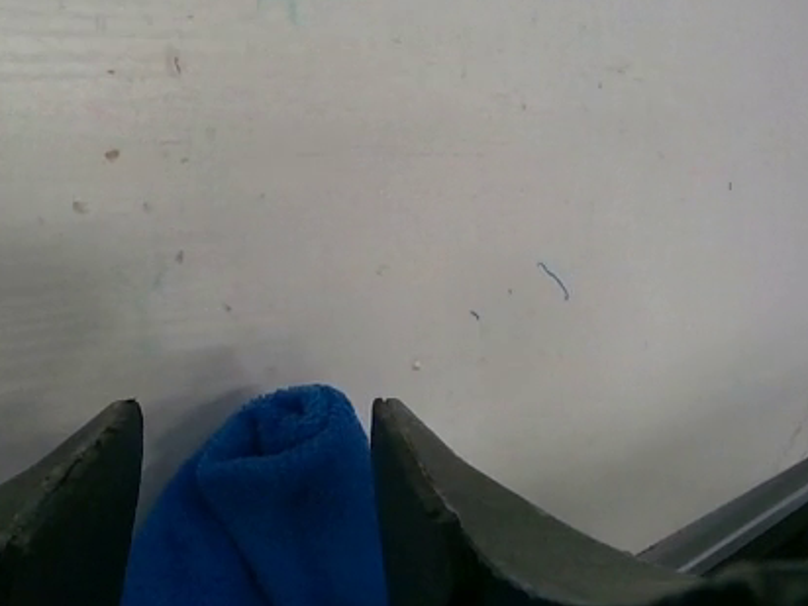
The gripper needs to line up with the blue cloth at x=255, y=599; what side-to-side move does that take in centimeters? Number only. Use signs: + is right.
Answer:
-0.4
